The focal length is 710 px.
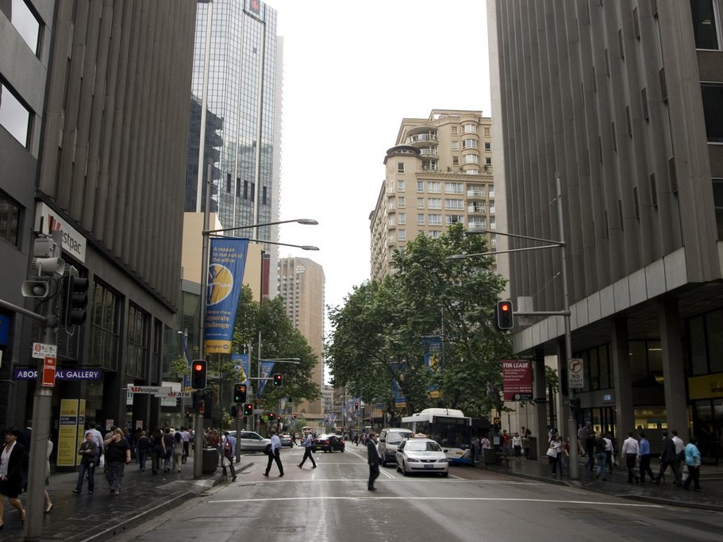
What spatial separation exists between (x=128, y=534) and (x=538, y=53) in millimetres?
35098

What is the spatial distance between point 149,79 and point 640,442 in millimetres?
28234

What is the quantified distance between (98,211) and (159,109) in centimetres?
1239

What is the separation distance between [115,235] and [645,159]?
21.6 metres

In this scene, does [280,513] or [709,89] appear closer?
[280,513]

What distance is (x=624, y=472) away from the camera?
2899cm

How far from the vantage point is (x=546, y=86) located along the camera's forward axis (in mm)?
38523

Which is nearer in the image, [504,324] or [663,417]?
[504,324]

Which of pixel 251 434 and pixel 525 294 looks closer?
pixel 525 294

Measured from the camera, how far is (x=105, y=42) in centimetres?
2872

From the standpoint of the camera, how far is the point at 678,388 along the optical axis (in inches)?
983

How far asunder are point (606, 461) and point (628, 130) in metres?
13.2

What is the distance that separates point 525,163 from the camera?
4271 centimetres

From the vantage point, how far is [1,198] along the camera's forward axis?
2065cm

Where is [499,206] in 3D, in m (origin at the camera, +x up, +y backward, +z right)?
(6.14, -68.37, 13.20)

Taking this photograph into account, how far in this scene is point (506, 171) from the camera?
48.1m

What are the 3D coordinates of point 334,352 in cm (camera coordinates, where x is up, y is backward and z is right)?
(-669, -5825, -221)

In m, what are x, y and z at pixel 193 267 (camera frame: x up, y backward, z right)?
(0.42, -76.20, -18.07)

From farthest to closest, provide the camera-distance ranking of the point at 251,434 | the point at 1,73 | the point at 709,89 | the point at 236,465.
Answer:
the point at 251,434, the point at 236,465, the point at 709,89, the point at 1,73

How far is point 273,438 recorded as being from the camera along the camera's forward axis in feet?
91.3

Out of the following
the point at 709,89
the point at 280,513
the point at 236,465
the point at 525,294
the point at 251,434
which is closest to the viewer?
the point at 280,513

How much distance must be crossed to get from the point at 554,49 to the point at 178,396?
84.4 feet

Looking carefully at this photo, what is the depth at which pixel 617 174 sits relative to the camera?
96.1ft
